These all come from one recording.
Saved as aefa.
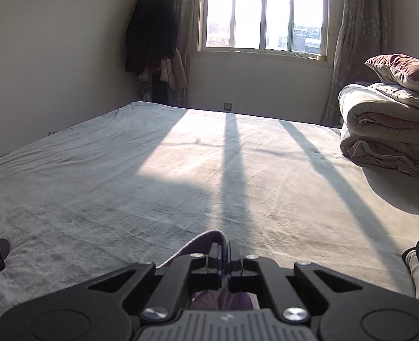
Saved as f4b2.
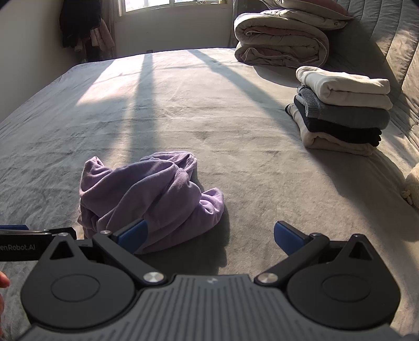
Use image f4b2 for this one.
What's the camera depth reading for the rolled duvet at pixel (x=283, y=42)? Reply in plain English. I'd say 0.760 meters.
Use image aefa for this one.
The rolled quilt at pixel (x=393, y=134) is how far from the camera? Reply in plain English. Around 0.724 meters.
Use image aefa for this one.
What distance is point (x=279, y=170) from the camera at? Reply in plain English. About 0.730 meters from the camera.
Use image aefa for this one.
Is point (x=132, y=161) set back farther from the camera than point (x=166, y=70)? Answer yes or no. No.
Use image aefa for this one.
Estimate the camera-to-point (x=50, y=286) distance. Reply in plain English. Maybe 0.297 meters.
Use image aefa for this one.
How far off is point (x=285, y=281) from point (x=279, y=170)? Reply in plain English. My estimate is 0.690 meters.
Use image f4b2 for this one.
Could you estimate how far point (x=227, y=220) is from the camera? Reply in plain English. Its depth is about 0.240 meters.
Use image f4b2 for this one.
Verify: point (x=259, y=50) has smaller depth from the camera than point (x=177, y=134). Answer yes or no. No.
